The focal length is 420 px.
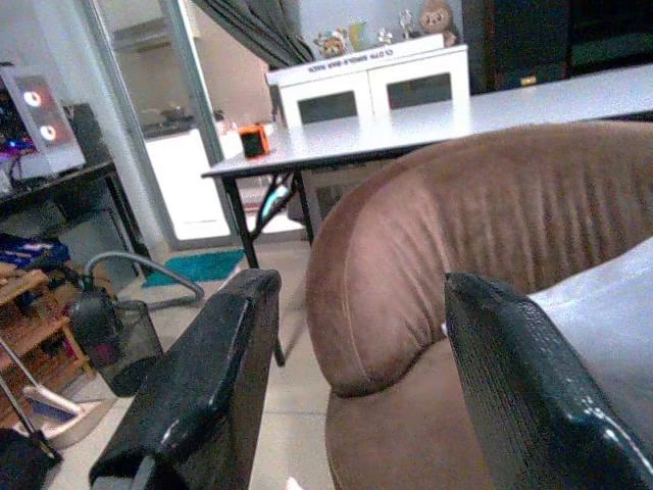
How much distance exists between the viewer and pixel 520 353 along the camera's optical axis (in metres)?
0.066

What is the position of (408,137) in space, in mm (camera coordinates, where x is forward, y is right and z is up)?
(1040, 191, 275)

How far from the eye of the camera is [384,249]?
29.36 inches

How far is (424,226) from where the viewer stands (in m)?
0.801

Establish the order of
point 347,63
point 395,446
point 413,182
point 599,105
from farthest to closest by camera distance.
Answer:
point 347,63 > point 599,105 > point 413,182 > point 395,446

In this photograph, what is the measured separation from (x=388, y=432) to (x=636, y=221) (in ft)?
1.855

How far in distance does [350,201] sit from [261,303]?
0.732 m

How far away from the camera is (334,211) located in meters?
0.803

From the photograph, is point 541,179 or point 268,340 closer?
point 268,340

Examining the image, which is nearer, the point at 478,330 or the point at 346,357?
the point at 478,330

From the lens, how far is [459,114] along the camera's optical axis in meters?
1.208

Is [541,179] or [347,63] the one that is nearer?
[541,179]

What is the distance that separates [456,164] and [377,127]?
1.623 ft

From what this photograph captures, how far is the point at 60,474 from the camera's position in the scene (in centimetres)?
114.6

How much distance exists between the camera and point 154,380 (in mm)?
64

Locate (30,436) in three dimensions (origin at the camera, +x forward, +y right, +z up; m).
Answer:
(1.122, -0.822, -0.513)

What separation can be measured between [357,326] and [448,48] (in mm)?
1199

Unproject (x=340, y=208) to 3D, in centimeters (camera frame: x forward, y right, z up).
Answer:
(80.0, 1.5, 7.3)

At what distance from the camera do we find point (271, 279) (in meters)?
0.092

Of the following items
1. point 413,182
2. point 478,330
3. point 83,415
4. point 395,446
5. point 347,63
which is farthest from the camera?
point 347,63

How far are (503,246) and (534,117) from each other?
388 mm

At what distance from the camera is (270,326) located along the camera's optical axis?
0.305 feet

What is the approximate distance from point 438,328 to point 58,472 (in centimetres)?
113.1
